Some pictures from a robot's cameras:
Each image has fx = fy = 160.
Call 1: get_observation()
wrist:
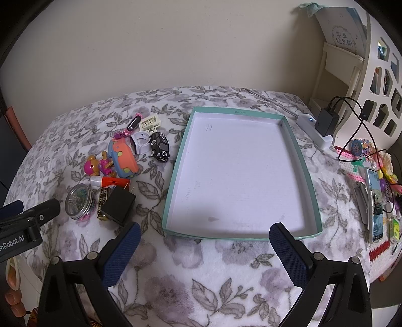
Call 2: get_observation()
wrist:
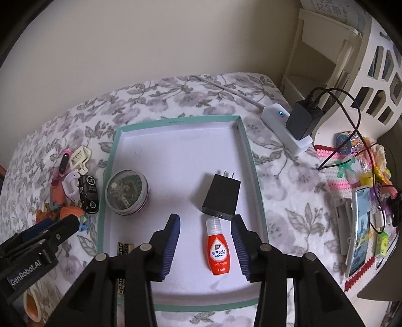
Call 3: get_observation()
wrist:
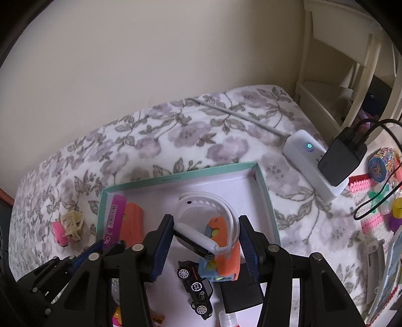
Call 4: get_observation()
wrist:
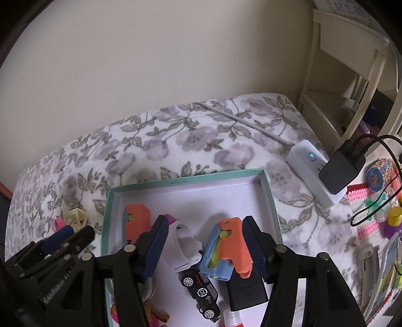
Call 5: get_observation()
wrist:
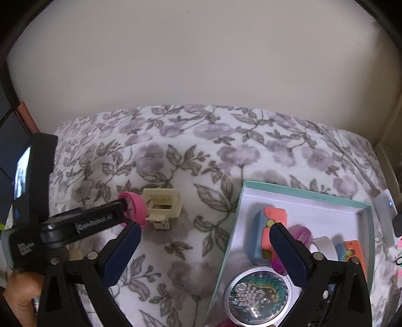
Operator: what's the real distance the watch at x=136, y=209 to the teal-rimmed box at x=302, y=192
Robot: 215 mm.
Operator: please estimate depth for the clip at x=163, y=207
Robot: 194 mm.
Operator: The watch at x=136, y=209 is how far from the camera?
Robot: 174 mm.
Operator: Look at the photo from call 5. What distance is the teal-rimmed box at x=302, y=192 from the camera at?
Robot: 170 mm.
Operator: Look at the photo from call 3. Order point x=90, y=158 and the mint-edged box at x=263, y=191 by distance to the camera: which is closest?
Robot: The mint-edged box at x=263, y=191.
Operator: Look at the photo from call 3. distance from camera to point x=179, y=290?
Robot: 138 mm.
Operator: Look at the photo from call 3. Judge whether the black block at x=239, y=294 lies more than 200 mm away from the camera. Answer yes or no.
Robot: No.
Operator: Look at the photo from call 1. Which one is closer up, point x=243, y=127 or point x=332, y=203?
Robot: Point x=332, y=203.
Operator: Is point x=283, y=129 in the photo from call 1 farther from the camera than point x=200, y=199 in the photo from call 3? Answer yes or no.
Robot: Yes.
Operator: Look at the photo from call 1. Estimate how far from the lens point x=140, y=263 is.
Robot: 173 mm.
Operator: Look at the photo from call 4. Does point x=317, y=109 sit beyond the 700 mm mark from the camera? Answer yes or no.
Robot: No.
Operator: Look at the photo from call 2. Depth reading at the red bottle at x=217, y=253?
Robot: 162 mm.
